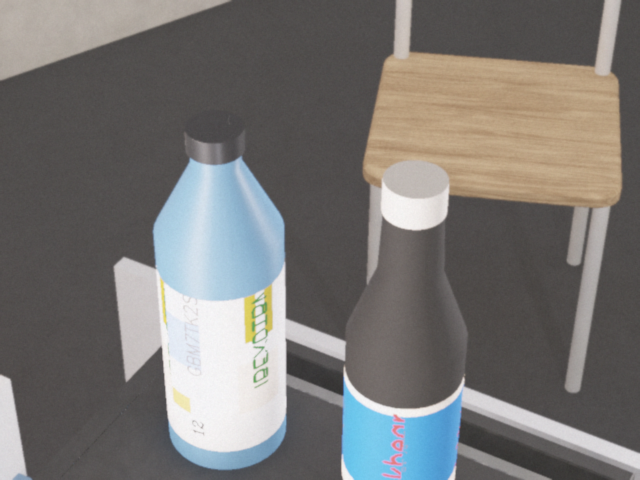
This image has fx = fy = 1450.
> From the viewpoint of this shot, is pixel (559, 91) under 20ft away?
Yes
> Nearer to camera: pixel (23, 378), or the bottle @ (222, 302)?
The bottle @ (222, 302)
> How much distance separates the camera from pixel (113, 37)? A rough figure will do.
12ft
